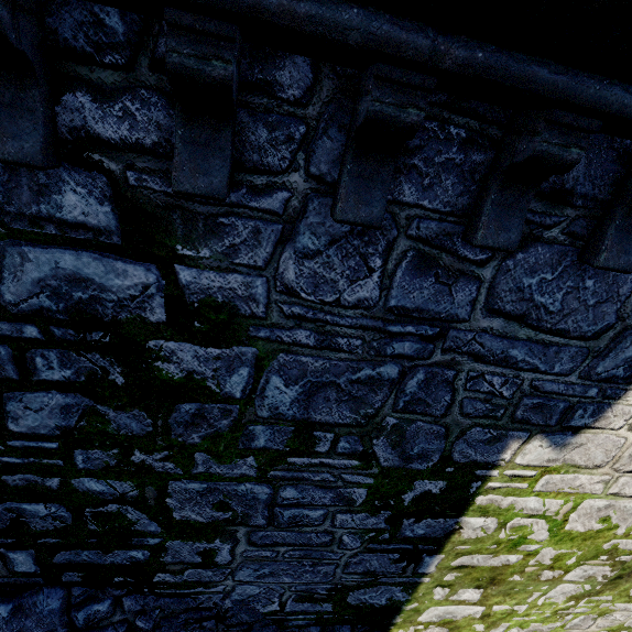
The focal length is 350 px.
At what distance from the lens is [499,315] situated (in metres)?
3.00

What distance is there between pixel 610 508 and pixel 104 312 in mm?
6307

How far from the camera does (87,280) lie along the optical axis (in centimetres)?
245

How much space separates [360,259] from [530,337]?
69.1 inches

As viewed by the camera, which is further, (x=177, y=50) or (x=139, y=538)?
(x=139, y=538)

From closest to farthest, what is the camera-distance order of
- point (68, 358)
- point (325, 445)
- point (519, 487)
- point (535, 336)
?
point (68, 358)
point (535, 336)
point (325, 445)
point (519, 487)

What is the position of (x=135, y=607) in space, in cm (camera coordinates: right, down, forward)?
(-231, 372, 443)

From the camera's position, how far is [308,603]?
5.05 metres

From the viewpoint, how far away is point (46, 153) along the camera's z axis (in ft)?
6.36

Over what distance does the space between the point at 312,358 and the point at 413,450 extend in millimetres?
1645

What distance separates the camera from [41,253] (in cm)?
233

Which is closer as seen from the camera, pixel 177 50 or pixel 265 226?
pixel 177 50

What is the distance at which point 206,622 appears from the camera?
4.87 m

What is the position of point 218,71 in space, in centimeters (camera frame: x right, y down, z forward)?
(-47, -117, 168)

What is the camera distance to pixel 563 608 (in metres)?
6.05

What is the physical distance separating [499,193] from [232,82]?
1777 millimetres

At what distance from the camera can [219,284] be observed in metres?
2.58

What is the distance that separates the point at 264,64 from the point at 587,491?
18.5 ft

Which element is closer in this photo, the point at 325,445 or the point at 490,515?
the point at 325,445

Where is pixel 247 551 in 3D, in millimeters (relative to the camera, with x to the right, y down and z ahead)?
(-842, 2856, 4252)

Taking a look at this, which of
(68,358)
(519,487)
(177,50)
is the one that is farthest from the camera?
(519,487)

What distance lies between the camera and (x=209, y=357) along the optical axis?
2.87 meters

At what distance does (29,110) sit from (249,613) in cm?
618
